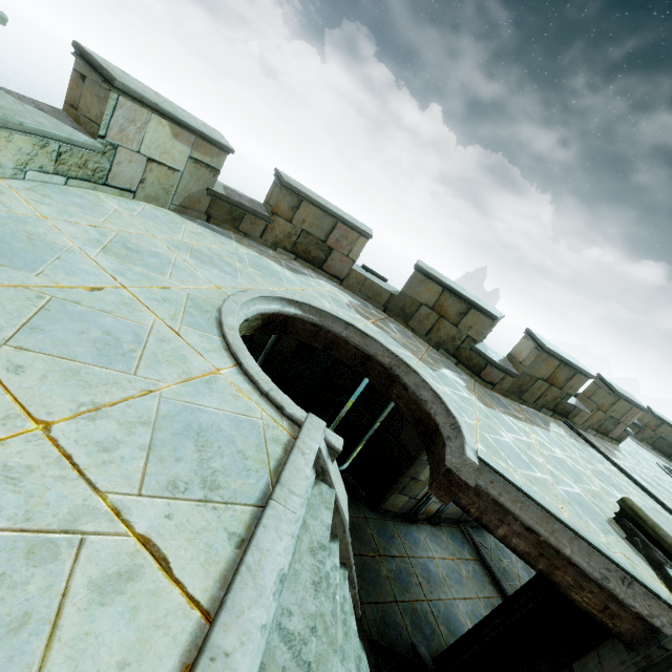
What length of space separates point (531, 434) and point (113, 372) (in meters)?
6.85

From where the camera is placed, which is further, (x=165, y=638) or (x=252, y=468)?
(x=252, y=468)

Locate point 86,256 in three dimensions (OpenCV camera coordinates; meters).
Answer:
(-2.32, -0.74, 3.12)

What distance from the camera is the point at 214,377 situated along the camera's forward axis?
264cm

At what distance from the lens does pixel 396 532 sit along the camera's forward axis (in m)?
8.77

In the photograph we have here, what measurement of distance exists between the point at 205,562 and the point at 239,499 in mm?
379

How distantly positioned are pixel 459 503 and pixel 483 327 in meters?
4.54

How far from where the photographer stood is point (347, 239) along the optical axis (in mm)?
7961

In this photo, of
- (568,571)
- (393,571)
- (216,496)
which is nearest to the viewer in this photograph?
(216,496)

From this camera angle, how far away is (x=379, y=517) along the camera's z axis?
29.3 feet

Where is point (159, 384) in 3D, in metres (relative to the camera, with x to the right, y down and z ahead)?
(-1.19, 0.33, 2.25)

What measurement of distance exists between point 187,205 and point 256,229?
1531 millimetres

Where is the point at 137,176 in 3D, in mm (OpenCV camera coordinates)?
(-3021, -2415, 5102)

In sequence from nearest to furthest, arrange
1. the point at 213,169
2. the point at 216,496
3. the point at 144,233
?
the point at 216,496 < the point at 144,233 < the point at 213,169

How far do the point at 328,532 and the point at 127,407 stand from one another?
1.47 m

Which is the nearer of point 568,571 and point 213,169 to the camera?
point 568,571

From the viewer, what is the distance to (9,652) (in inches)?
39.7

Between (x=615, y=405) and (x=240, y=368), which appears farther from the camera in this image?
(x=615, y=405)

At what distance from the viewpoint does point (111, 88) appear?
13.5ft

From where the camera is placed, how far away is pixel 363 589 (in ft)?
22.7

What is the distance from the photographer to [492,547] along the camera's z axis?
1048 centimetres

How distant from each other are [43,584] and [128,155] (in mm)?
5356

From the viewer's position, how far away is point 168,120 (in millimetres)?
4973
